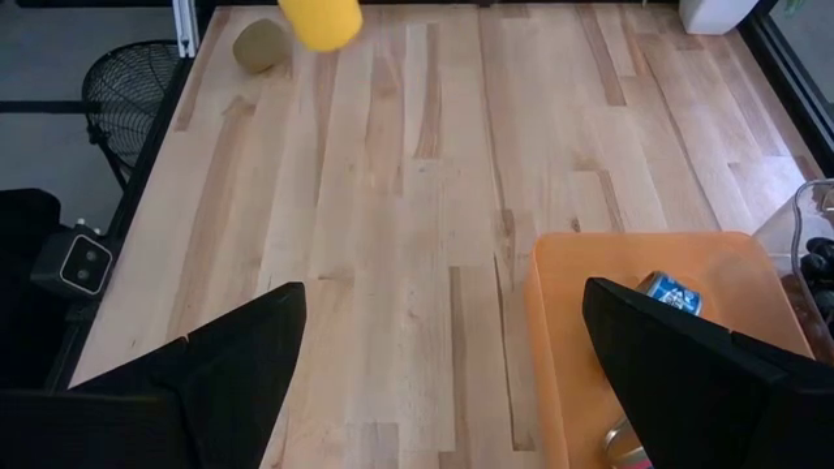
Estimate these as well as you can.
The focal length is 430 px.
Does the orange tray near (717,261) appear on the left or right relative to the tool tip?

right

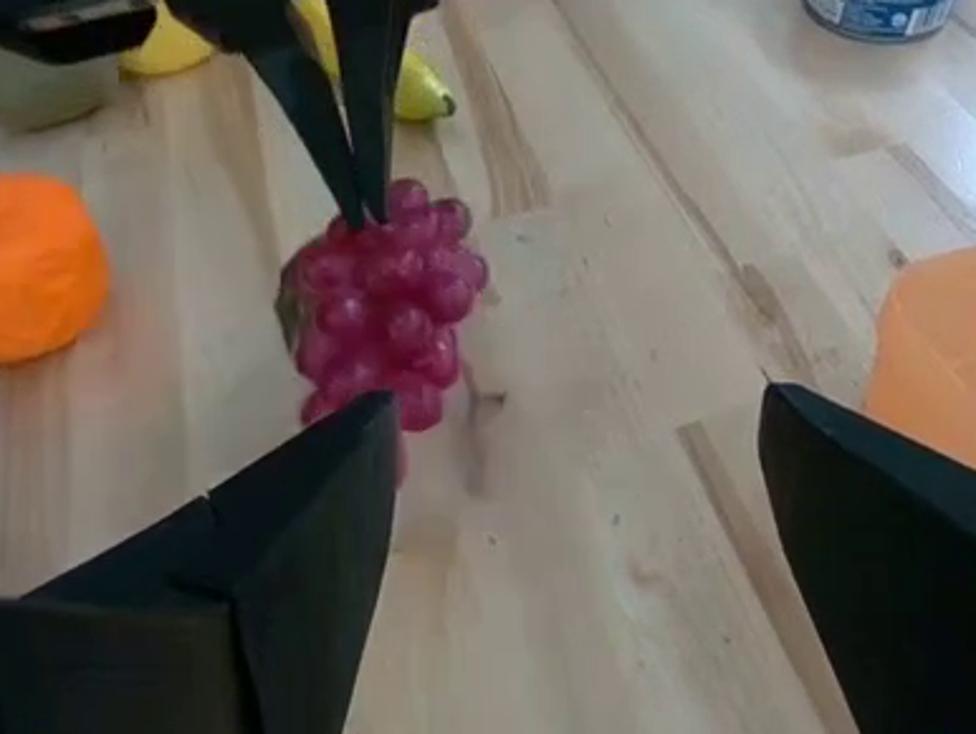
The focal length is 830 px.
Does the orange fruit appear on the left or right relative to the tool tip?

left

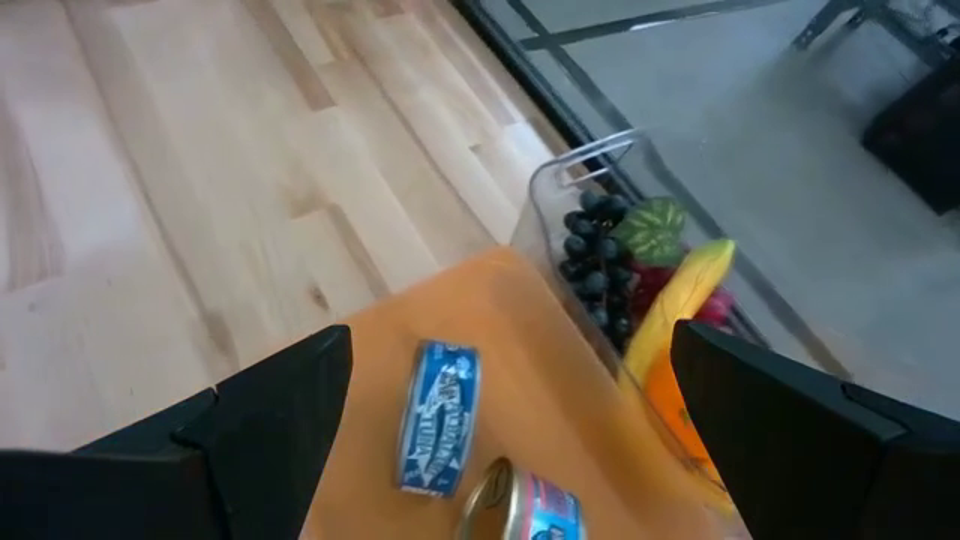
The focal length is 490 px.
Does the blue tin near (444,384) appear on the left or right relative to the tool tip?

left

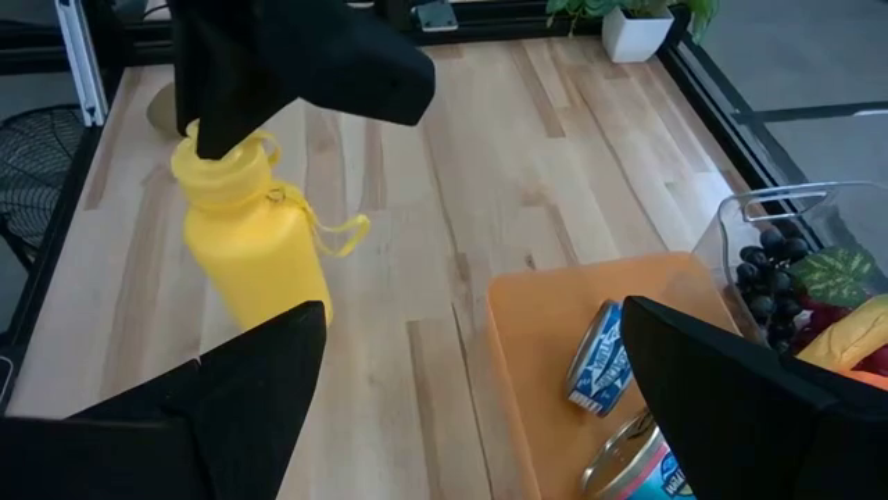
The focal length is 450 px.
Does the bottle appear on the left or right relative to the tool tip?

left

